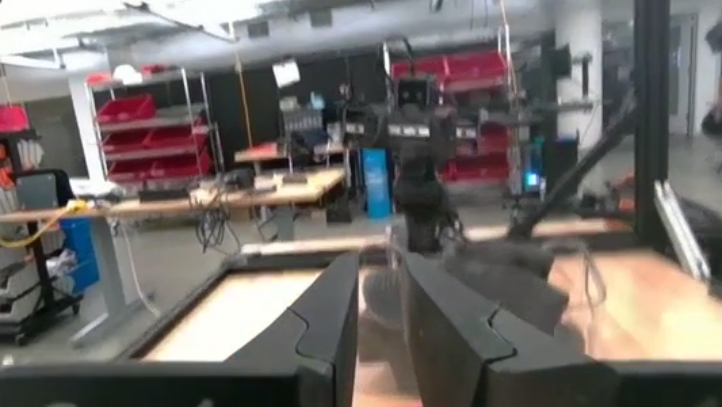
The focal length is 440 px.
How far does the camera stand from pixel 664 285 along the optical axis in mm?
604

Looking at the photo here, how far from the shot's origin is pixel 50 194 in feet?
7.652

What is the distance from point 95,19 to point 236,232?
3.133 metres

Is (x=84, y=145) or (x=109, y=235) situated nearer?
(x=109, y=235)

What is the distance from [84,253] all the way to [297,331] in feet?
12.129

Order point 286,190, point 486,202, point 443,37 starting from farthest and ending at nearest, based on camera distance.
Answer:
point 443,37
point 486,202
point 286,190

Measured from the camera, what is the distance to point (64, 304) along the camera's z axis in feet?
9.538

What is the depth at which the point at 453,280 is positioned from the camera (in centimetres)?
9.0

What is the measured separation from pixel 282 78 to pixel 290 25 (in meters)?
0.603

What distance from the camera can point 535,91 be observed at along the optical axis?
3818 mm

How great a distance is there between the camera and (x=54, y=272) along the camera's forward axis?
9.510 feet

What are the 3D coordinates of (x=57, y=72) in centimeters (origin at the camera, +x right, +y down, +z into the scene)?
(-329.7, -142.0, 456.3)

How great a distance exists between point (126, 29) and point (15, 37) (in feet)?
3.564

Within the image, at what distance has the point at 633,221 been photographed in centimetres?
75.6

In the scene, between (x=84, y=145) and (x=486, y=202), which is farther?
(x=84, y=145)

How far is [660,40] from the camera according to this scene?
659mm

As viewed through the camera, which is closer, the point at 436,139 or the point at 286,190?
the point at 436,139

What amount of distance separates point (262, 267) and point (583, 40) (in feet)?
14.361

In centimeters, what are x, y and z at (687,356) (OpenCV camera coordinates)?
(32.5, 15.2, 45.0)

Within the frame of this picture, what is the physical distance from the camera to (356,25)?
464.4 centimetres

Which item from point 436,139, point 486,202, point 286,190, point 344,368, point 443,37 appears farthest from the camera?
point 443,37

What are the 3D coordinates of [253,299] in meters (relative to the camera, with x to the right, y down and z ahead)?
(-0.171, 0.152, 0.691)

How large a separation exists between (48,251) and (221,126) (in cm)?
228.1
